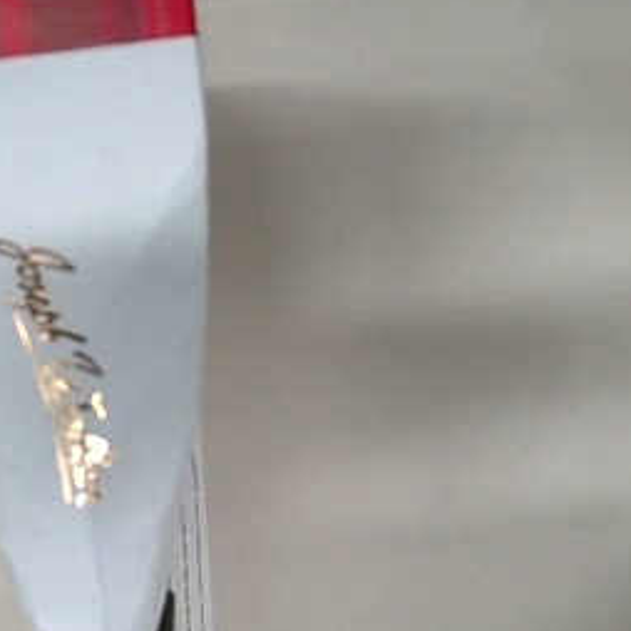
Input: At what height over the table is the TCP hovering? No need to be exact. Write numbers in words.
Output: Nine centimetres.
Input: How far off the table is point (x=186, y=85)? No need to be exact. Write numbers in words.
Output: Fourteen centimetres.
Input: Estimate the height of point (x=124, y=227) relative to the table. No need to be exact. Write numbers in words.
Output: Fourteen centimetres.
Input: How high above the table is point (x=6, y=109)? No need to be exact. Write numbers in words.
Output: Fifteen centimetres.
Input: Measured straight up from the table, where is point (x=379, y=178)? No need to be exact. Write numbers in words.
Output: Zero centimetres.
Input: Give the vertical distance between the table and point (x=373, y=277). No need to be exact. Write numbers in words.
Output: Zero centimetres.
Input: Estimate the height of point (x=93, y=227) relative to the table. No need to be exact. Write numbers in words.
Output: Fourteen centimetres.
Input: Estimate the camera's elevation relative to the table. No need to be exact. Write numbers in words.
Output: Twenty-five centimetres.
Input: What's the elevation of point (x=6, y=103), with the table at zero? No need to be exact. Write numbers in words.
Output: Fifteen centimetres.
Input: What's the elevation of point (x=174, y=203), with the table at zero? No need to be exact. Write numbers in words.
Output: Fourteen centimetres.
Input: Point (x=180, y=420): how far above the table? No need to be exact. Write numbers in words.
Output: Fourteen centimetres.
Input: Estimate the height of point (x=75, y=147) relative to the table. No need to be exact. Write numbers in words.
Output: Fourteen centimetres.
